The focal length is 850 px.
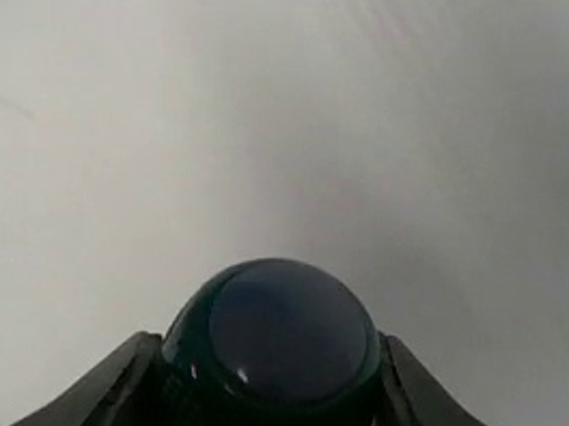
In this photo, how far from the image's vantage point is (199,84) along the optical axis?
8.95 inches

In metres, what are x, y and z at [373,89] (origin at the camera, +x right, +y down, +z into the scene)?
(0.022, -0.030, 0.208)

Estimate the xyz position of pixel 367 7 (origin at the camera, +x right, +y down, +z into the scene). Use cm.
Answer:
(2.0, -4.8, 20.2)

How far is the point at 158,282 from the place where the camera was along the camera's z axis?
0.26 metres

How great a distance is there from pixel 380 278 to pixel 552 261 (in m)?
0.04

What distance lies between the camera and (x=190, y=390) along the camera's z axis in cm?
11.6

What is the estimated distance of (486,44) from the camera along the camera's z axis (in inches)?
7.62

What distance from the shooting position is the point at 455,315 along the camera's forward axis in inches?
8.66

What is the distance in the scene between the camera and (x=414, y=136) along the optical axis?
0.682 ft

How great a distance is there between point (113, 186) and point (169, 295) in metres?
0.04

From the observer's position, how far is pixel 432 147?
0.679ft

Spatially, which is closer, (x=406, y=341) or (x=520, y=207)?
(x=520, y=207)

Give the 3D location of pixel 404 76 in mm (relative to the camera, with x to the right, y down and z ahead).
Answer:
(29, -33, 204)

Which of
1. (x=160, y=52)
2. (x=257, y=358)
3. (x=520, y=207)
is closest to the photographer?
(x=257, y=358)

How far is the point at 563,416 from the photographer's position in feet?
0.71

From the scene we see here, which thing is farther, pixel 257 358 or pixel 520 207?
pixel 520 207

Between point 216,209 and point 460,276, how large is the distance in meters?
0.07

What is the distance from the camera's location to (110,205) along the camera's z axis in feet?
0.83

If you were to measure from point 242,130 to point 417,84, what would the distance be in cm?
4.9

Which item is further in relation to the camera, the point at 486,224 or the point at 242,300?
the point at 486,224

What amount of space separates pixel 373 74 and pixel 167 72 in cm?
5.8

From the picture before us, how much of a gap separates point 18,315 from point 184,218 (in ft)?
0.27

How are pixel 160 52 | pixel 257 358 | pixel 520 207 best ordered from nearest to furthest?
pixel 257 358
pixel 520 207
pixel 160 52
